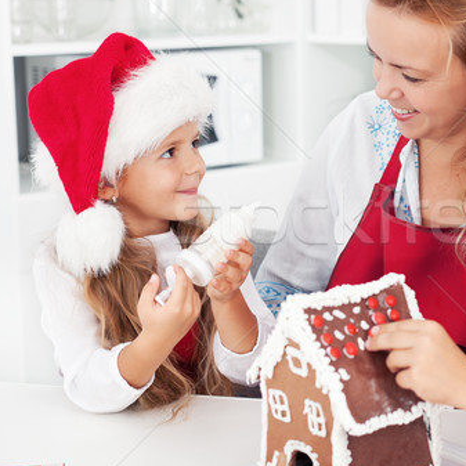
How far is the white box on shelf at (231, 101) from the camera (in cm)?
257.4
